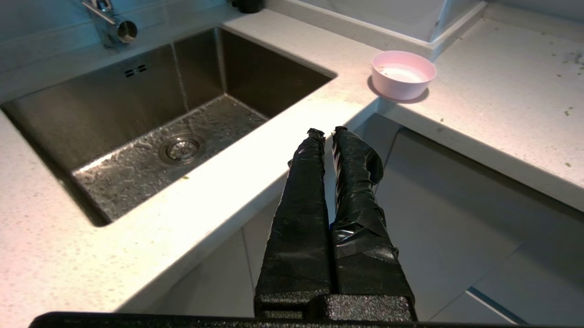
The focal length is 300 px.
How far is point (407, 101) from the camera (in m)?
0.55
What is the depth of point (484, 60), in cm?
67.7
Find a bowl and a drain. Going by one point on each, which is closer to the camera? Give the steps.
Bowl: at (404, 72), depth ≈ 58.8 cm
Drain: at (179, 151), depth ≈ 74.4 cm
Comparison: 58.8 < 74.4
Closer: bowl
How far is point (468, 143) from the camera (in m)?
0.50
